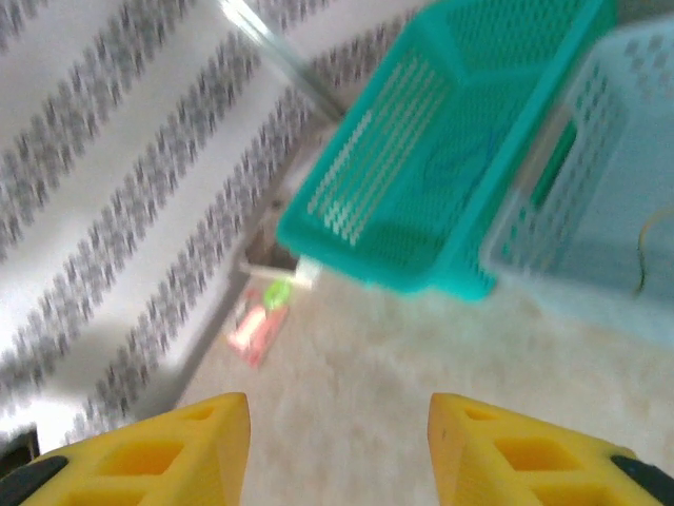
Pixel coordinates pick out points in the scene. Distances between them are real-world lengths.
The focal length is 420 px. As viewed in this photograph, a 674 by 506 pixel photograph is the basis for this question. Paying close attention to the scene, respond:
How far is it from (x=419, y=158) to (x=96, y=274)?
506 millimetres

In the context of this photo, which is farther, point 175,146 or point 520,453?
point 175,146

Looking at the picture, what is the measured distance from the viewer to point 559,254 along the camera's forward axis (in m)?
0.327

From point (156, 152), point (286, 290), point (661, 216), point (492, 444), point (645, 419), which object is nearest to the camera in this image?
point (492, 444)

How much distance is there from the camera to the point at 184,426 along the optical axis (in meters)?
0.074

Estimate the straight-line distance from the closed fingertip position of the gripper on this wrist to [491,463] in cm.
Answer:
3.9

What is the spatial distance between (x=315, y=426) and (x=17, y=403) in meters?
0.468

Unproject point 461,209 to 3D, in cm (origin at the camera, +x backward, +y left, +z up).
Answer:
(-43.6, -13.1, 5.1)

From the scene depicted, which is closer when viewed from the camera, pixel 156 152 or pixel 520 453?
pixel 520 453

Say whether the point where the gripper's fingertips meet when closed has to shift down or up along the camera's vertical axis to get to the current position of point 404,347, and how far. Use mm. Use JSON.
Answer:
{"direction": "down", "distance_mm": 52}

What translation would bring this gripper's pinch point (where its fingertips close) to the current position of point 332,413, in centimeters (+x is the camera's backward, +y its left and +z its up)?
(-32.9, 0.6, -12.4)

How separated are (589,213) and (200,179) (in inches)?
22.71

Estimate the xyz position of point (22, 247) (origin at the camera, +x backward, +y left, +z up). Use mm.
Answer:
(-570, 437, 14)

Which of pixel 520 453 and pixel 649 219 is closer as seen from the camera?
pixel 520 453

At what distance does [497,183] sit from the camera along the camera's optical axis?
0.936 feet

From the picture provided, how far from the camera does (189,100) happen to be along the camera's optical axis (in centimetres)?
67.1

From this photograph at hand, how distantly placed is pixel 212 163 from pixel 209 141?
37 mm

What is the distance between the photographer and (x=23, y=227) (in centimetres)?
56.7

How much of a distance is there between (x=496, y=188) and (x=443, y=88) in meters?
0.310

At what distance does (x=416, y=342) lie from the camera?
394 mm

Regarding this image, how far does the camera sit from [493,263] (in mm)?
279

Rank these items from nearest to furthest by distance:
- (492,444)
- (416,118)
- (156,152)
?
(492,444)
(416,118)
(156,152)

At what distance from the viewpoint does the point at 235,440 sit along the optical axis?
0.268 ft

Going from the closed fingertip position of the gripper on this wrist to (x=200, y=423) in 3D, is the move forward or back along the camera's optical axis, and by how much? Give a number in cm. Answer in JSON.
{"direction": "back", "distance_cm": 1.8}

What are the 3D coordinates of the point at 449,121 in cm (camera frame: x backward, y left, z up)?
(-52.9, -14.3, 17.4)

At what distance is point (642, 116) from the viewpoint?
34.2 centimetres

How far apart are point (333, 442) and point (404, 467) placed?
88 millimetres
